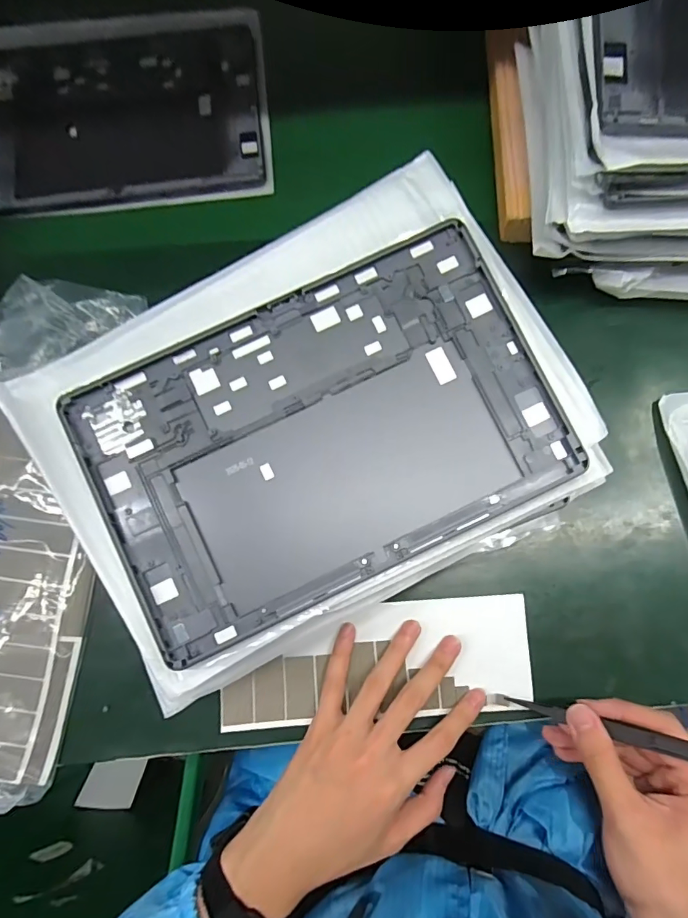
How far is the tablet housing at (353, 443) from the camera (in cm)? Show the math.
Opposite edges: (110, 538), (521, 335)
True size: about 26.0 cm
Size in the image = sqrt((521 - 110)^2 + (538 - 335)^2) = 458 px
Focal length: about 460 px
Depth = focal length * true size / size in the image = 460 * 26.0 / 458 = 26.1 cm
